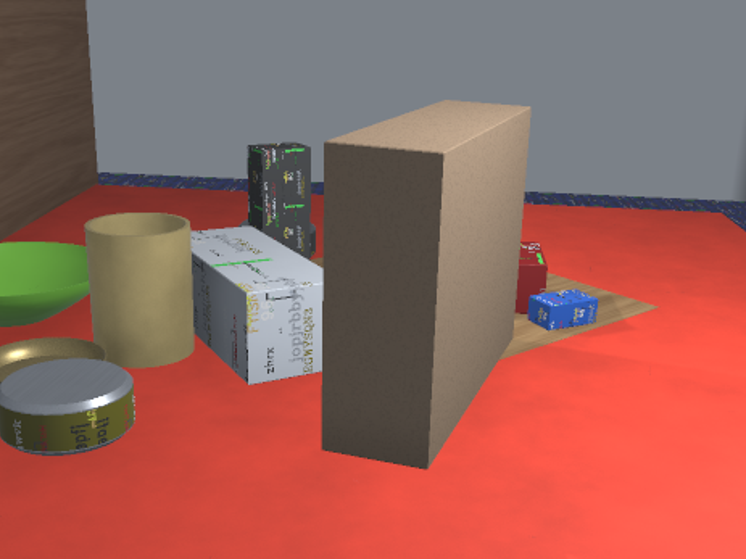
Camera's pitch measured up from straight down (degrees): 73
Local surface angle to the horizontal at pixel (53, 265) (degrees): 41
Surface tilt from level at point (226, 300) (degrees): 90
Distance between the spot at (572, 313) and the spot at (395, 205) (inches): 13.9
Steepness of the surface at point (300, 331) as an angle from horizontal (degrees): 90
